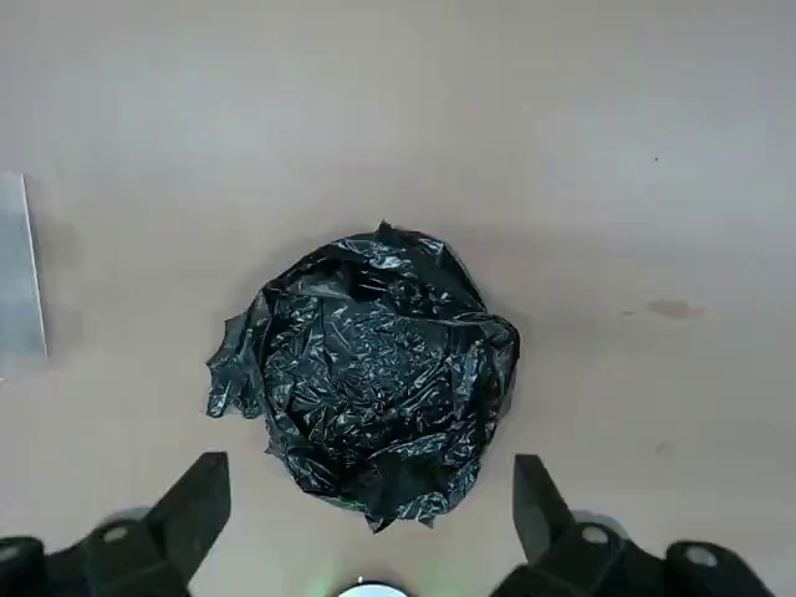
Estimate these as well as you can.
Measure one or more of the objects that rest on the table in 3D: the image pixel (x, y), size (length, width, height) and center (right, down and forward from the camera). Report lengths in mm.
black plastic bag: [377, 371], [348, 340, 94], [-24, 102, 588] mm

